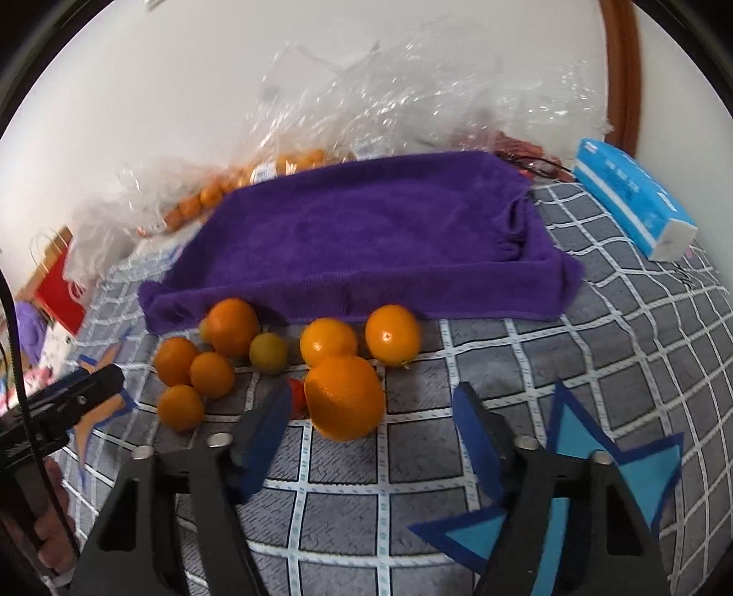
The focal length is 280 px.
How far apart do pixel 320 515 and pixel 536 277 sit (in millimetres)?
176

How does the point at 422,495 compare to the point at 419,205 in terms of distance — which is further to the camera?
the point at 419,205

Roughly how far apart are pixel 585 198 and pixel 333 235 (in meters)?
0.274

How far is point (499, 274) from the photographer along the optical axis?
152 millimetres

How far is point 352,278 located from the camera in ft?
0.547

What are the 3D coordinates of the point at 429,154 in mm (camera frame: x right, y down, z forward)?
(66, -180, 283)

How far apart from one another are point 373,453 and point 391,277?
0.320 ft

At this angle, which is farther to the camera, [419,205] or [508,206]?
[419,205]

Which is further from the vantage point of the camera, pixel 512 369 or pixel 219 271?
pixel 219 271

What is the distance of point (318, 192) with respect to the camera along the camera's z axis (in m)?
0.314

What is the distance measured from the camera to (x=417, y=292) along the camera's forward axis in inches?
6.58

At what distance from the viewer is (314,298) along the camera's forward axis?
177mm

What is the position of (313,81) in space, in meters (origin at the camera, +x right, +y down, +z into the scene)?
(-0.082, -0.324, 0.294)

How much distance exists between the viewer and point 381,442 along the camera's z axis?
135mm

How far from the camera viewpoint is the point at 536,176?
26.9 cm

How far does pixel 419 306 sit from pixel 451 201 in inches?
5.71

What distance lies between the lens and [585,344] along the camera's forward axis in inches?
5.40
